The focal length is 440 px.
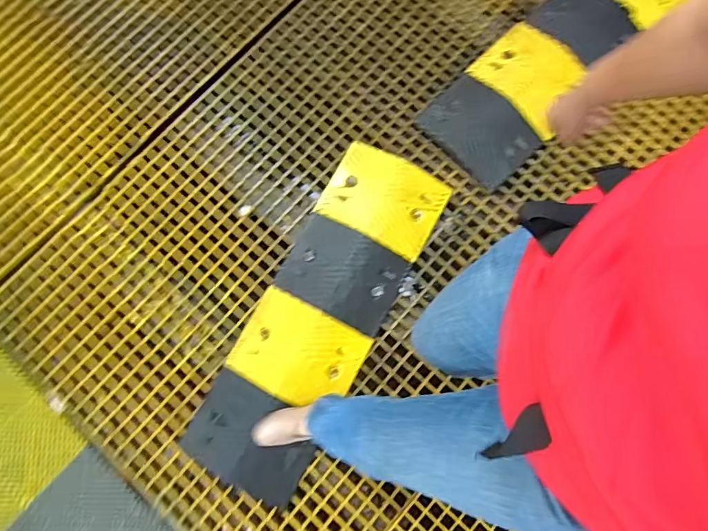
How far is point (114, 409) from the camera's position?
1201 millimetres

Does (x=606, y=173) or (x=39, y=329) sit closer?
(x=606, y=173)

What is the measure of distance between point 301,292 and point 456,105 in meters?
0.743

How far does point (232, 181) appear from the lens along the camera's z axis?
1339mm

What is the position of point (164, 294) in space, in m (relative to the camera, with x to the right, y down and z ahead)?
(-0.546, 0.083, 1.268)

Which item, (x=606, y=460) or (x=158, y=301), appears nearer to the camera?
(x=606, y=460)

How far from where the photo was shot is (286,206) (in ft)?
4.321

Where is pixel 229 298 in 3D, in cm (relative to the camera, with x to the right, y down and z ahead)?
(-35.6, 9.6, 125.6)

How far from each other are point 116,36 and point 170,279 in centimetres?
82.8

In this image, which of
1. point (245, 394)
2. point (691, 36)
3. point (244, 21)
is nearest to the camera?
point (691, 36)

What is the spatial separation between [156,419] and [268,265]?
1.687ft

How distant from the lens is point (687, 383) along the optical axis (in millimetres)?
199

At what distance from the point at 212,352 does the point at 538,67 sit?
4.307 feet

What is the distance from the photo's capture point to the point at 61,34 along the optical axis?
1.426 metres

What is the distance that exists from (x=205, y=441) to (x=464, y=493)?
824mm

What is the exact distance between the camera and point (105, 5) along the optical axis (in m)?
1.433

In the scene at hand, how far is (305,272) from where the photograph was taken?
1217 mm

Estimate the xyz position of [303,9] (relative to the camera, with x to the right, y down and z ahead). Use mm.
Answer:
(-166, -838, 1440)

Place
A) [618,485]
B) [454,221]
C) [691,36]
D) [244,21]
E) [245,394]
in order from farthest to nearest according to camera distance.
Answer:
[244,21], [454,221], [245,394], [691,36], [618,485]

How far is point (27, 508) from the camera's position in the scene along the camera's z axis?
1167 millimetres

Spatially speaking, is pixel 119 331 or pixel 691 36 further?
pixel 119 331

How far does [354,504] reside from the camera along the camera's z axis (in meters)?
1.161

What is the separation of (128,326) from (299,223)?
564 mm
